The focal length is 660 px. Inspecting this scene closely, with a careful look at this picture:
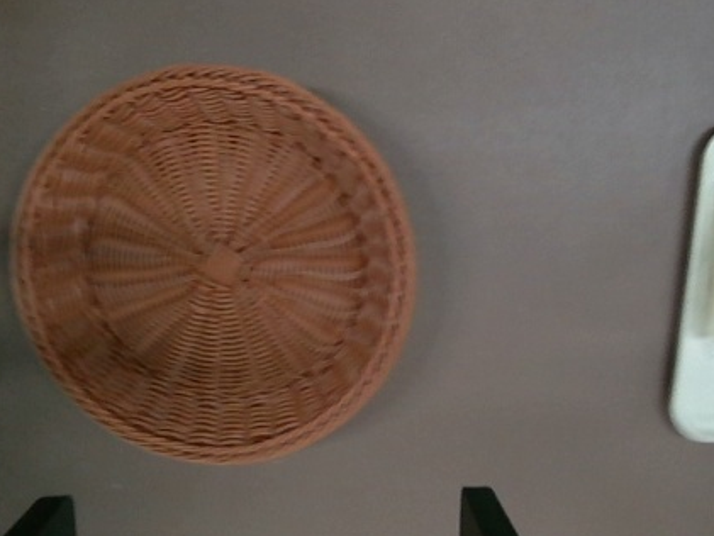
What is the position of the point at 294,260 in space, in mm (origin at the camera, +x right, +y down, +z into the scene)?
(-49, -6, 522)

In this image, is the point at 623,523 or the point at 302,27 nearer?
the point at 302,27

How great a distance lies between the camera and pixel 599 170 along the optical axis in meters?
0.518

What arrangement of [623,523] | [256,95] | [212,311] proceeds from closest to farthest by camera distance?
[256,95] → [212,311] → [623,523]

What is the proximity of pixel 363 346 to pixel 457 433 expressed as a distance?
0.399 ft

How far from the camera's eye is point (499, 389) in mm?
548

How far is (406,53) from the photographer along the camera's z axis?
1.657 feet

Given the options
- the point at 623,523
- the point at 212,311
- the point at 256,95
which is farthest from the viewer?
the point at 623,523

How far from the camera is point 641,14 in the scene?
499mm

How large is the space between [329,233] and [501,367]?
0.181 m

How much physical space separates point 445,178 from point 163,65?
235 millimetres

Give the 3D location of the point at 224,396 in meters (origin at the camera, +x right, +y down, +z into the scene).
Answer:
(-0.107, 0.104, 0.536)

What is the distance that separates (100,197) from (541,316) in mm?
363

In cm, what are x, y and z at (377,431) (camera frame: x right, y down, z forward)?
(1.7, 13.8, 55.6)

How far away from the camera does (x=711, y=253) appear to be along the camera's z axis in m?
0.525

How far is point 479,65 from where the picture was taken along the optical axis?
506 millimetres

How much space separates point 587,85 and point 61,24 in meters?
0.408

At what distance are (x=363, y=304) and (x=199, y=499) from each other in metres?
0.227

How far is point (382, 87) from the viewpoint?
50.9cm

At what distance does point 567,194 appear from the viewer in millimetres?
521

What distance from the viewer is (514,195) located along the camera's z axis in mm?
522

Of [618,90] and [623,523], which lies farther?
[623,523]

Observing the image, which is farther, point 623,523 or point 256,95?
point 623,523
